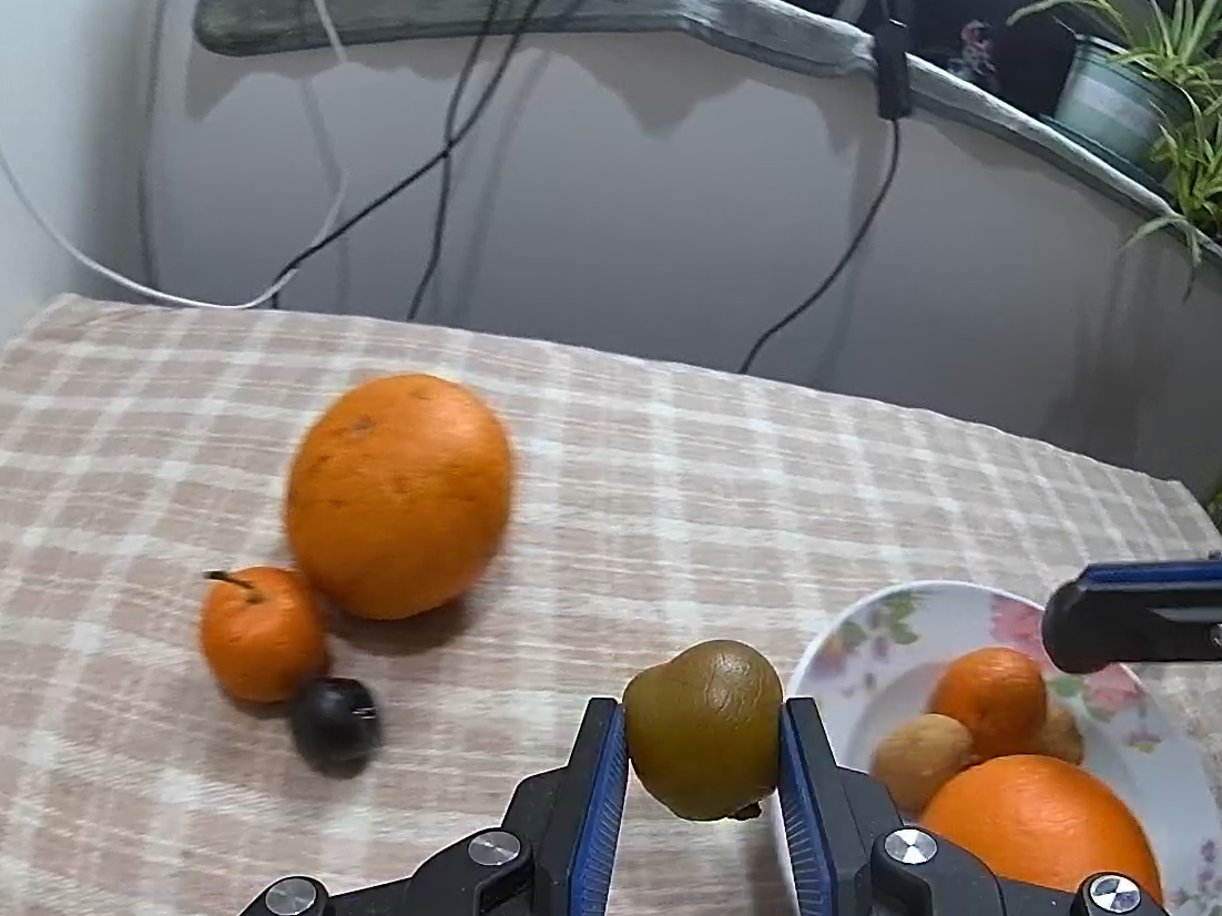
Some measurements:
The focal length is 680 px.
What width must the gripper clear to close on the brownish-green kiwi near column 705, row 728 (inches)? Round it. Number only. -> 1
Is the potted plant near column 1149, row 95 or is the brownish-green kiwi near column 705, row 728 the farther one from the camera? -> potted plant
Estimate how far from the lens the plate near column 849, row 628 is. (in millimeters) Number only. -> 202
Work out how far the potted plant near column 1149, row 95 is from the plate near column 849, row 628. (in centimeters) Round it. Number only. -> 58
